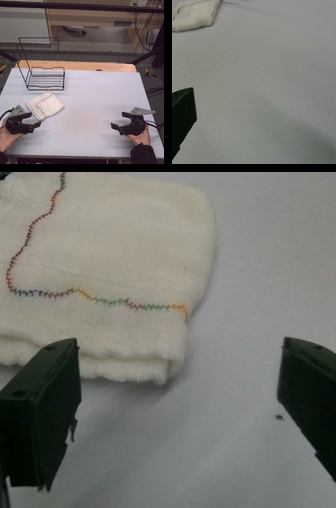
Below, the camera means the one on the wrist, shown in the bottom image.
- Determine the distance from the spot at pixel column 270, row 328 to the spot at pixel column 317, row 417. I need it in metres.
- 0.090 m
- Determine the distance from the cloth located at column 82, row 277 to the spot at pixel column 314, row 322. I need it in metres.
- 0.130 m
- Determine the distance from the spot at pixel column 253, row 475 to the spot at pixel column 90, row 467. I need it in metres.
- 0.066 m
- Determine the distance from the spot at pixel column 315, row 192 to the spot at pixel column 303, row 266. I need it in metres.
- 0.097 m
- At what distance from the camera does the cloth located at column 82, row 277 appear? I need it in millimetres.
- 146 mm
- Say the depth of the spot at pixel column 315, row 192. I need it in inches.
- 10.0 in
